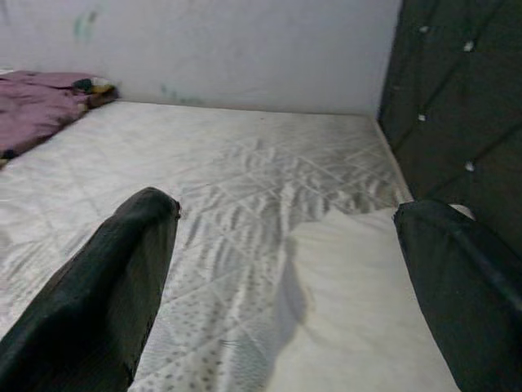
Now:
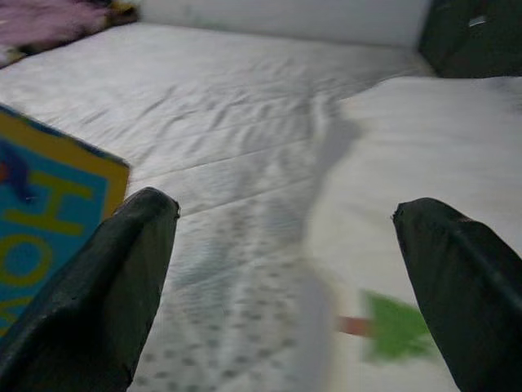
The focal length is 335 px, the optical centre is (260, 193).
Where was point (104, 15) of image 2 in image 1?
[82, 102]
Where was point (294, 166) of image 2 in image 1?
[261, 291]
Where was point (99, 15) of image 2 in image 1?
[78, 102]
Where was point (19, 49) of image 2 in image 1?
[1, 156]
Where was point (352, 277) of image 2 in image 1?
out of view
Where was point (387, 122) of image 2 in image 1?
[326, 304]
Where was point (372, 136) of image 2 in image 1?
[313, 324]
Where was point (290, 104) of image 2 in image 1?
[260, 205]
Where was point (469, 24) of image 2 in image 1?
[417, 118]
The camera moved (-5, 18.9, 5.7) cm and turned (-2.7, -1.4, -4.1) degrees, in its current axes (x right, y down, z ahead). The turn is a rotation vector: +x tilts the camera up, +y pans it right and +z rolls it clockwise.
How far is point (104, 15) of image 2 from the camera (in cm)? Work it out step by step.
Same point in image 1: (82, 102)
Lens distortion: small
Corrected for the turn = (82, 102) rotated by (2.7, 1.4, 4.1) degrees = (97, 74)
Parallax in y = 74 - 15 = 59 px
Pixels from centre = 74 - 193 = -119 px
Depth = (focal length · move down - pixels from centre · move ahead) / parallax = (335 · 18.9 - (-119) · 5.7) / 59 = (6331.5 - (-678.3)) / 59 = 7009.8 / 59 = 118.8 cm
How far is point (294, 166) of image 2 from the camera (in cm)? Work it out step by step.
Same point in image 1: (261, 291)
Lens distortion: small
Corrected for the turn = (261, 291) rotated by (2.7, 1.4, 4.1) degrees = (263, 274)
Parallax in y = 274 - 166 = 108 px
Pixels from centre = 274 - 193 = 81 px
Depth = (focal length · move down - pixels from centre · move ahead) / parallax = (335 · 18.9 - 81 · 5.7) / 108 = (6331.5 - 461.7) / 108 = 5869.8 / 108 = 54.4 cm
